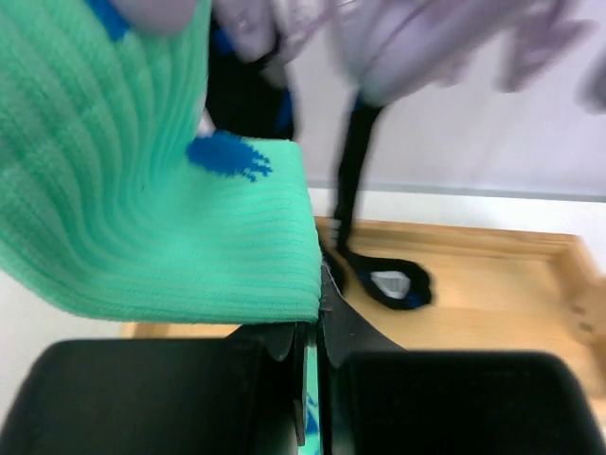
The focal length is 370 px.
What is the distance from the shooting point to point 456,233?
0.501 metres

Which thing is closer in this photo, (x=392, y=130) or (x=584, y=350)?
(x=584, y=350)

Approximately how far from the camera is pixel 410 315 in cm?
46.5

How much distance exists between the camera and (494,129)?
568 millimetres

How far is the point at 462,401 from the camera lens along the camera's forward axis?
0.031 metres

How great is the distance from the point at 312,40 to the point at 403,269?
30.9 cm

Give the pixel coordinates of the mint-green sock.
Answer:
[151, 191]

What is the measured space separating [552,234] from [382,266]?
255mm

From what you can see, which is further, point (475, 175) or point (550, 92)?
point (475, 175)

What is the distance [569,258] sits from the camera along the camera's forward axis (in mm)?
503

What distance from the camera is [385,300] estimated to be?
17.70 inches

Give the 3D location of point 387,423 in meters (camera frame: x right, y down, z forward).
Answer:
(0.006, 0.016, 0.030)

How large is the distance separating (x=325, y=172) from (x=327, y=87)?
0.506ft

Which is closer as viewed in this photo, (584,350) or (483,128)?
(584,350)

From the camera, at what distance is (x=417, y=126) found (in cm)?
55.9

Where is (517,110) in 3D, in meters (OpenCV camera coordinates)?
(0.311, -0.175, 0.544)

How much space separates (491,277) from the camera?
20.22 inches

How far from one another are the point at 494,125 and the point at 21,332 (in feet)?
2.244
